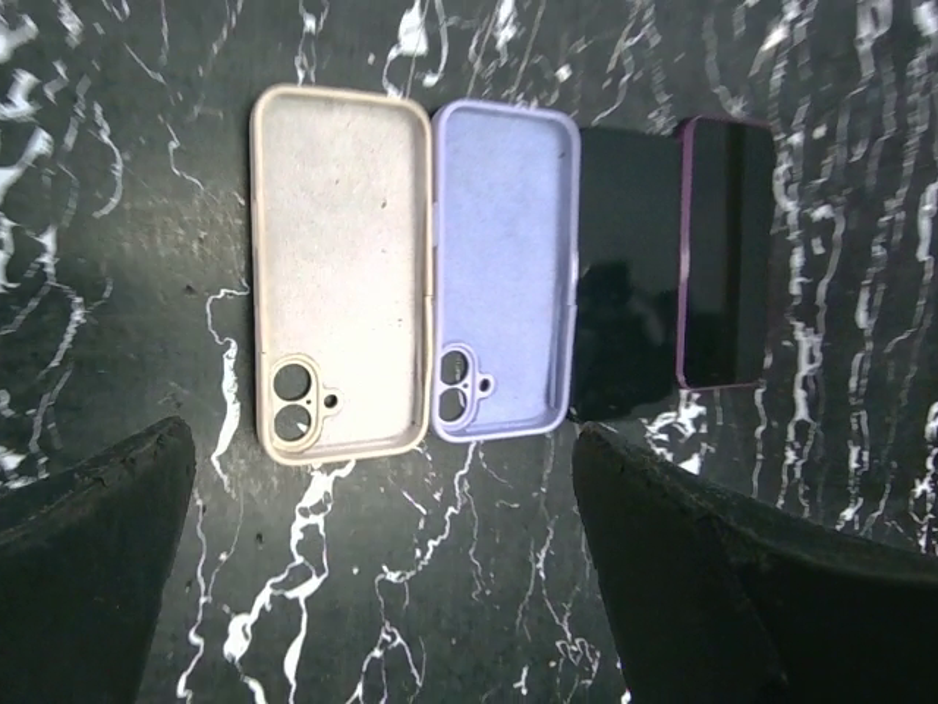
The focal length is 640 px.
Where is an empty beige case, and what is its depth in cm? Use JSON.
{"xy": [342, 272], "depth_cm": 26.8}
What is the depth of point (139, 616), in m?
0.12
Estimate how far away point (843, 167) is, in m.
0.39
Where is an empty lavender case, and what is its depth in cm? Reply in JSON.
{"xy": [504, 272], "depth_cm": 29.7}
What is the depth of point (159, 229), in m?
0.24
